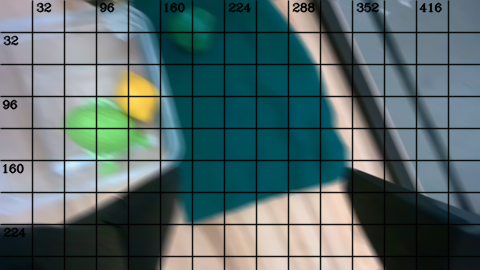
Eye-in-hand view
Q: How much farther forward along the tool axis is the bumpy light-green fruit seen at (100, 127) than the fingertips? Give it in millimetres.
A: 133 mm.
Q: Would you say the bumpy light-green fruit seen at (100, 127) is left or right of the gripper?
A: Left.
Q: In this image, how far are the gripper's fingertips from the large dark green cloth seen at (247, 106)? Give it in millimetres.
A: 219 mm.
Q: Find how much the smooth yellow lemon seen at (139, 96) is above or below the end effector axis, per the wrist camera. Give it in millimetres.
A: Up by 4 mm.
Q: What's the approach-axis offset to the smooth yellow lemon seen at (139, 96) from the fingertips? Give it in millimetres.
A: 163 mm.
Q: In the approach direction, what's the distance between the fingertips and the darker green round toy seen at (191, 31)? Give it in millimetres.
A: 210 mm.
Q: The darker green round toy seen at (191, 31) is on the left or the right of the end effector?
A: Left.
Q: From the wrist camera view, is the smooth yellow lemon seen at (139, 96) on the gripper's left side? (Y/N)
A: Y.
